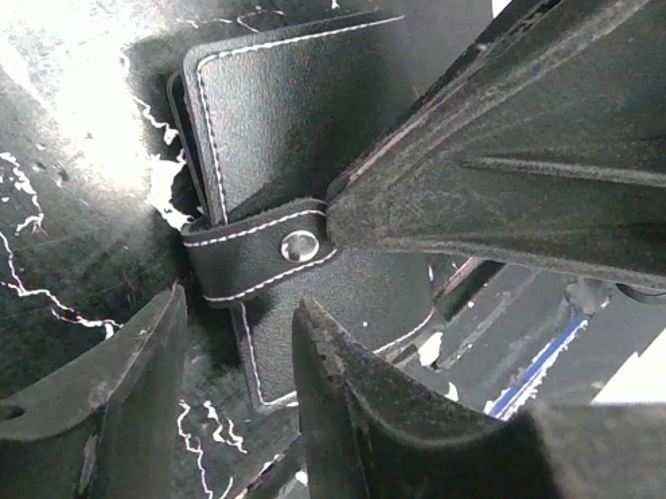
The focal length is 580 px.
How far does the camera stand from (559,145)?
0.403ft

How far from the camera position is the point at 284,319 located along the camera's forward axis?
0.17 m

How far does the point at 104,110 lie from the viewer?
14.0cm

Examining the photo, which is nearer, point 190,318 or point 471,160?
point 471,160

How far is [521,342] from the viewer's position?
28.3cm

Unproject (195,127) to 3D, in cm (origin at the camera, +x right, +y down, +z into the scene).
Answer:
(-3.2, -2.8, 13.0)

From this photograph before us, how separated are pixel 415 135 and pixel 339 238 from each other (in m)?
0.03

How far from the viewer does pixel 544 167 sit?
0.12 metres

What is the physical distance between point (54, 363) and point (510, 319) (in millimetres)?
198

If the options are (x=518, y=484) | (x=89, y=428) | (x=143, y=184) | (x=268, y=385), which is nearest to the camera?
(x=518, y=484)

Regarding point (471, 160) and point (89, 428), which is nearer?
point (89, 428)

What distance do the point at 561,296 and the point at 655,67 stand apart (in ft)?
0.64

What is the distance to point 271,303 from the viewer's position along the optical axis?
0.16m

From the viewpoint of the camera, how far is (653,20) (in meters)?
0.11

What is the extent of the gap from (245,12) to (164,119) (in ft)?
0.12

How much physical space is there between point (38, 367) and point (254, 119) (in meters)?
0.09

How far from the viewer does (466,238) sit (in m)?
0.14

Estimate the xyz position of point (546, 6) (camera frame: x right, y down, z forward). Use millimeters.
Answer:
(40, -46, 116)

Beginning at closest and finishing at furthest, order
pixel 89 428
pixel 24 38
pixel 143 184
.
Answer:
1. pixel 89 428
2. pixel 24 38
3. pixel 143 184

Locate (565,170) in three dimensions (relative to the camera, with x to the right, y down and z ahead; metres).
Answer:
(0.045, -0.016, 0.120)

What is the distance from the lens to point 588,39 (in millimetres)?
103

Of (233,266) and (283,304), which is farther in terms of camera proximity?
(283,304)

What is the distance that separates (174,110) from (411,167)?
0.216ft
